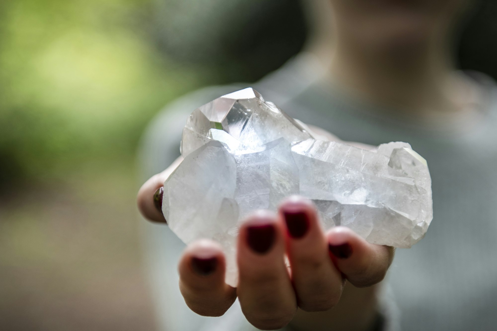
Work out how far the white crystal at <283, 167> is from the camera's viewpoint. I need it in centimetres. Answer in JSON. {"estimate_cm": 22.3}
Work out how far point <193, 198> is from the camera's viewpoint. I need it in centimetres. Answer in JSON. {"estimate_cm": 21.3}
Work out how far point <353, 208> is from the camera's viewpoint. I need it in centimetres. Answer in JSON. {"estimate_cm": 22.3}
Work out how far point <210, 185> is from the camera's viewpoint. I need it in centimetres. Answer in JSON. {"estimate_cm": 21.4}
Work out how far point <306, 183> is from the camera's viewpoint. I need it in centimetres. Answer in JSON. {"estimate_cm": 22.4}
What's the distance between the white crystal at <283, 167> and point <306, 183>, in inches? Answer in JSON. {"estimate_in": 0.4}
